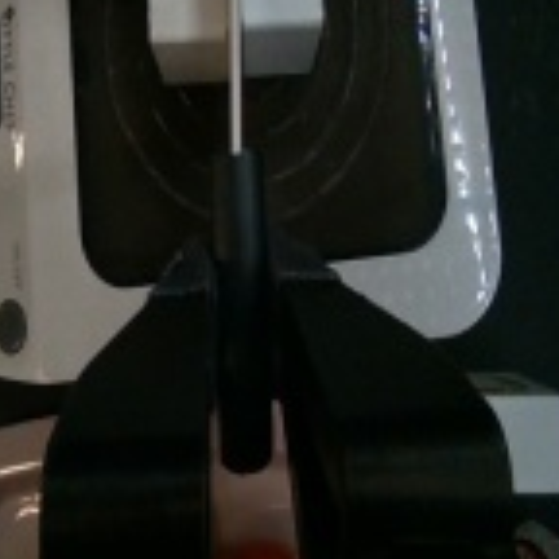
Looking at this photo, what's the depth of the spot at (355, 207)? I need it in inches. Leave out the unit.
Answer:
7.9
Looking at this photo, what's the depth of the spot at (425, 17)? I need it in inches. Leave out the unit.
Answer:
7.9
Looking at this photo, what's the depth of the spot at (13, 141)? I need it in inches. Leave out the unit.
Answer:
7.9
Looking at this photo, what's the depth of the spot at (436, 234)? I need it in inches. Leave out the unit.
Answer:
7.8
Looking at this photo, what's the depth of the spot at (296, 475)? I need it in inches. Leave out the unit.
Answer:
4.6
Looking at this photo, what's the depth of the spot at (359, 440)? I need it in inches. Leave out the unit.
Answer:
3.0
